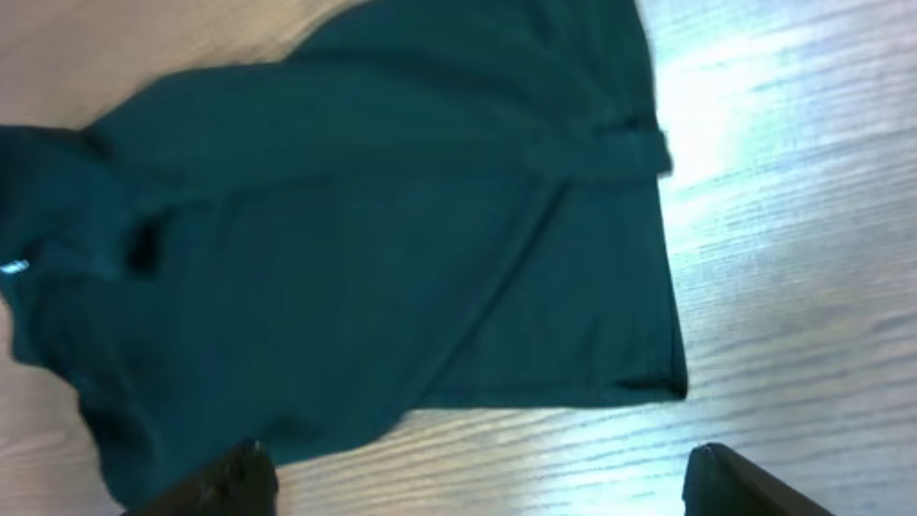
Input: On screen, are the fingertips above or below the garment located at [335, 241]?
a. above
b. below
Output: b
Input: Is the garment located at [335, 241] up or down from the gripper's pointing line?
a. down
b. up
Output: a
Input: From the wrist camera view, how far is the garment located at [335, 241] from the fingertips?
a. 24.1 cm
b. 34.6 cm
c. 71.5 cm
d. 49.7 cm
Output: b
